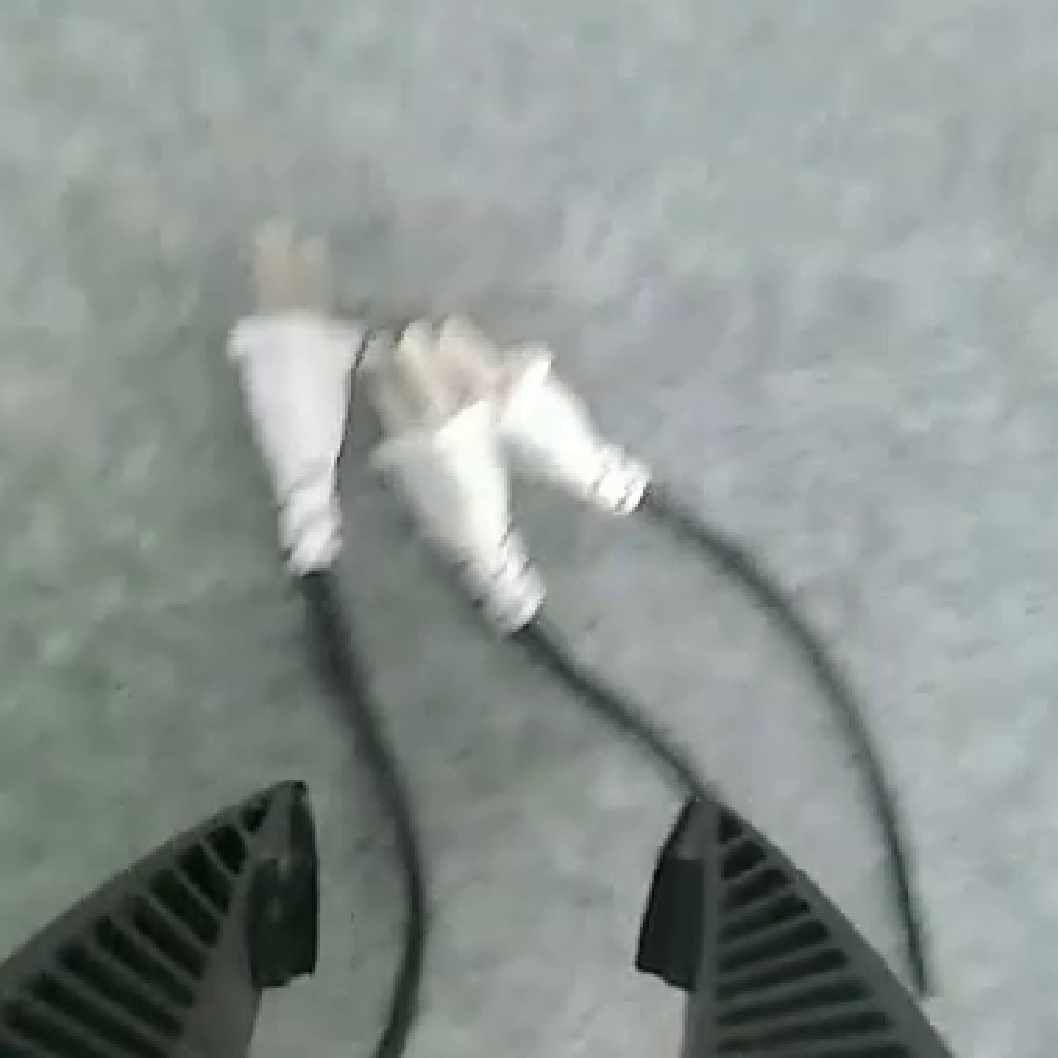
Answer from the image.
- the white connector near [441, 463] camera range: 21.4 cm
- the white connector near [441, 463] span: 5.1 cm
